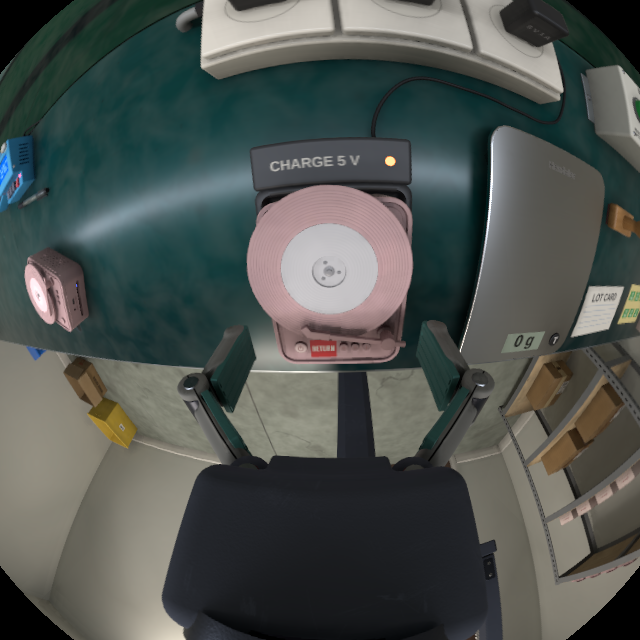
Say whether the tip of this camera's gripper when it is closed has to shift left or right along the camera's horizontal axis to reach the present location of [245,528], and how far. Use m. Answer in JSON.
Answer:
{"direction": "left", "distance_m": 0.024}

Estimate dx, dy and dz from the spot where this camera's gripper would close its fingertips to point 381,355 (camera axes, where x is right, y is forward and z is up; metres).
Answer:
(0.035, 0.031, -0.014)

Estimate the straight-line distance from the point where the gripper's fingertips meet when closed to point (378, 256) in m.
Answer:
0.052

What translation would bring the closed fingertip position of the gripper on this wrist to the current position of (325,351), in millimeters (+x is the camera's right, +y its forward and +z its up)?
(-5, 31, -10)

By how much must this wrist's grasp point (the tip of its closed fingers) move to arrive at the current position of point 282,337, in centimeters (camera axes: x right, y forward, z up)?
(-3.4, 2.9, -0.1)

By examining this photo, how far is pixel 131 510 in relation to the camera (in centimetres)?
131.7

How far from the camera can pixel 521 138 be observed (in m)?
0.099

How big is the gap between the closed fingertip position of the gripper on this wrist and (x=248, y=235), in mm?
110

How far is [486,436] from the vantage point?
166.8 centimetres

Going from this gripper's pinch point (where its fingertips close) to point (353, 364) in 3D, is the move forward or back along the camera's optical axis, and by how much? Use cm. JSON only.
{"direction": "forward", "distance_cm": 10.5}

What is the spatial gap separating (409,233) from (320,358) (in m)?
0.103

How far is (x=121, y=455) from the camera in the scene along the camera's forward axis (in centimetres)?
183.0

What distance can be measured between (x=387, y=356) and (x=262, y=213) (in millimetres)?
125

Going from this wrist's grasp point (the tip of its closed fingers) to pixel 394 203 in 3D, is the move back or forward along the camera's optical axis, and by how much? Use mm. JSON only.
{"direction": "back", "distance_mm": 22}

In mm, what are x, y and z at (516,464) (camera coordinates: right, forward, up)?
(1794, 1421, -1319)

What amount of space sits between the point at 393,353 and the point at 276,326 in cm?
8.3

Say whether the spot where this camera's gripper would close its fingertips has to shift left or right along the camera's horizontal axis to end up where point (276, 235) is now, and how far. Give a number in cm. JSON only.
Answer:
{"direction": "left", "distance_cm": 3.1}

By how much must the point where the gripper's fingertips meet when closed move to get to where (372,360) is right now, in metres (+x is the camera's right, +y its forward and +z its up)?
(0.029, 0.033, -0.017)

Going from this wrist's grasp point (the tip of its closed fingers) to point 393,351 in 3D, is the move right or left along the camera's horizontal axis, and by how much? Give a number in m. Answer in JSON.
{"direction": "right", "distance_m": 0.043}

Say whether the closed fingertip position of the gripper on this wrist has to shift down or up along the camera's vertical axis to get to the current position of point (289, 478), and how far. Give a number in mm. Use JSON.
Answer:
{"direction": "down", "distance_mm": 26}
